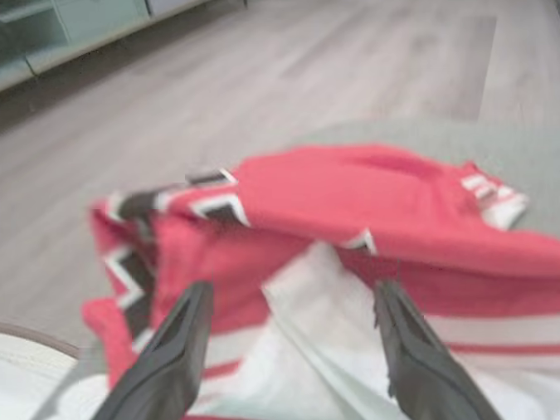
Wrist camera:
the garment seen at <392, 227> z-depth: 13 centimeters
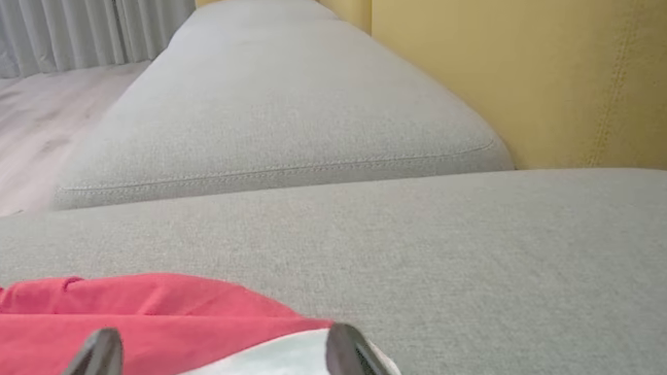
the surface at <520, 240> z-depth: 32 centimeters
